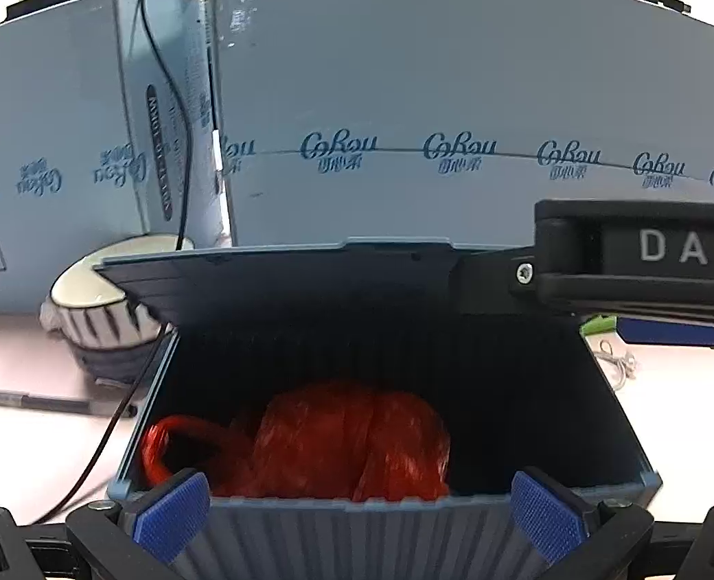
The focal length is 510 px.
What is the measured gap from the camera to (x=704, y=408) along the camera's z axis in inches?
12.99

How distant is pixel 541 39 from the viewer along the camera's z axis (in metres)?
0.325

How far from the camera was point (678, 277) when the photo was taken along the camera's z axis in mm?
79

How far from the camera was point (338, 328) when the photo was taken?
0.804 ft

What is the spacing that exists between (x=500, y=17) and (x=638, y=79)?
122 mm

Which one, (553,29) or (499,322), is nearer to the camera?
(499,322)

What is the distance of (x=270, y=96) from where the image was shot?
13.54 inches

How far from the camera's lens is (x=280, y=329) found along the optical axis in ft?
0.804

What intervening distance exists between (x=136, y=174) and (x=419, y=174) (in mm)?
216

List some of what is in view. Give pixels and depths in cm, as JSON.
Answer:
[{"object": "dark blue ribbed storage box", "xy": [355, 554], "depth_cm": 18.4}, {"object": "pen", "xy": [53, 403], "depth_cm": 32.9}]

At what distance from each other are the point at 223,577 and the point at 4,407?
0.265 m

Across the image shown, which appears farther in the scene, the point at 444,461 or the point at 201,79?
the point at 201,79

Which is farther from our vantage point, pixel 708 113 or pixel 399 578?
pixel 708 113

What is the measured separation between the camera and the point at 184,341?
25.5 centimetres

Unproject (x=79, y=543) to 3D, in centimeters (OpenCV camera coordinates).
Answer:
(-5.0, 4.3, 7.3)

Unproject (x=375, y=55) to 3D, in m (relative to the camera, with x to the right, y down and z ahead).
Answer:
(0.013, -0.164, 0.332)

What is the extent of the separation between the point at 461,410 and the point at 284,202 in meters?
0.205

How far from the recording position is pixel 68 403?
33.0 centimetres
